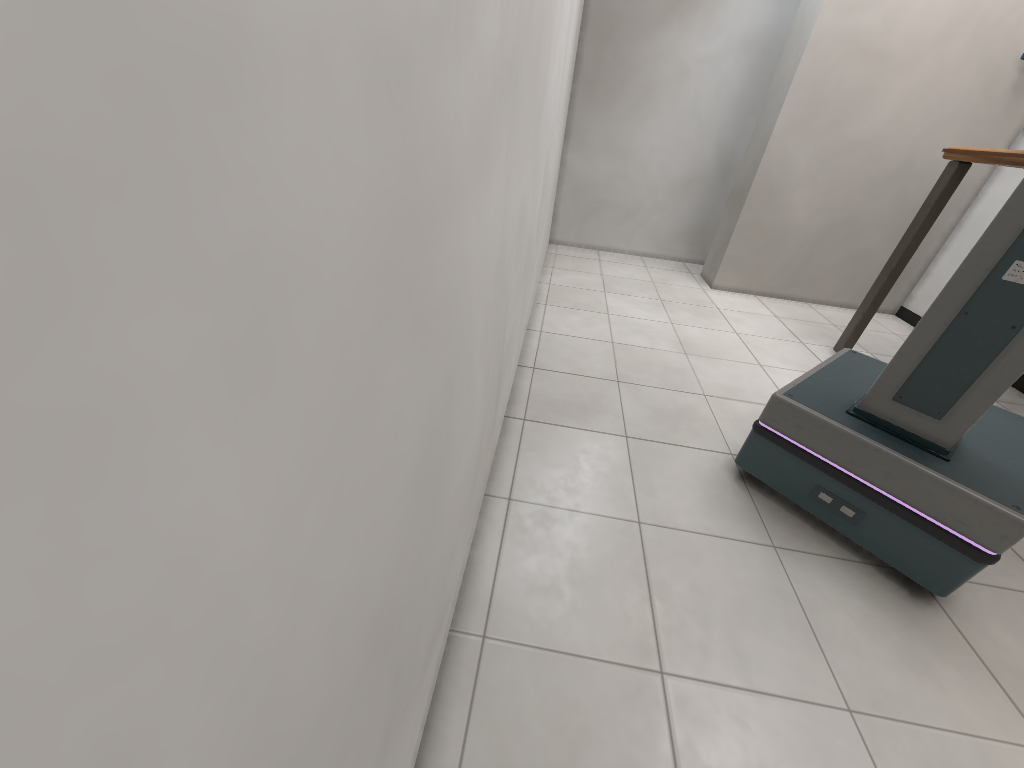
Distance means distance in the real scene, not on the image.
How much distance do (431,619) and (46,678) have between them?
1.551 ft

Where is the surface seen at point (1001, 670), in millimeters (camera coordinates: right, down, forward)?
(879, 514, 719)

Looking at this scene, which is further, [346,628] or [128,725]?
[346,628]

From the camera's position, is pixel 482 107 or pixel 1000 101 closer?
pixel 482 107

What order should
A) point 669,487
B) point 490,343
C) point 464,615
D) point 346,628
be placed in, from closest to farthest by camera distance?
point 346,628
point 490,343
point 464,615
point 669,487

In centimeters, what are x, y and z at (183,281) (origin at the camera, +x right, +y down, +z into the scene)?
(-7.3, -2.3, 8.9)

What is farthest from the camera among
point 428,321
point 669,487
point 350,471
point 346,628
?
point 669,487

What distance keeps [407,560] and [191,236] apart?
0.294 metres

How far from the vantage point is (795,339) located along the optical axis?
187.8 centimetres

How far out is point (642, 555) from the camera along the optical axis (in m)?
0.841

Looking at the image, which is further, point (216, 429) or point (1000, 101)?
point (1000, 101)

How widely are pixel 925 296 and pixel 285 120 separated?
308.6 cm

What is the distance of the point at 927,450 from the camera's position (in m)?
0.802

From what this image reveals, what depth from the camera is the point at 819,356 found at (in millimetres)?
1748

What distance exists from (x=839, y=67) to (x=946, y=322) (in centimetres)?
178.9

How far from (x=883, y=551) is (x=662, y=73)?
2.572 m

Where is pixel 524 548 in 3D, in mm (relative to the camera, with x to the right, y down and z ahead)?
(26, 340, 827)

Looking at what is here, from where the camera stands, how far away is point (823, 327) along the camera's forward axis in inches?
80.42

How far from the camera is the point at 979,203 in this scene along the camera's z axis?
1948 millimetres

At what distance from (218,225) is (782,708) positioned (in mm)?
922

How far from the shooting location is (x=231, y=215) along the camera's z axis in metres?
0.098

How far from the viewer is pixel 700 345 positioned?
1.720m

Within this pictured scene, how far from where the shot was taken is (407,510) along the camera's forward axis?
300 millimetres
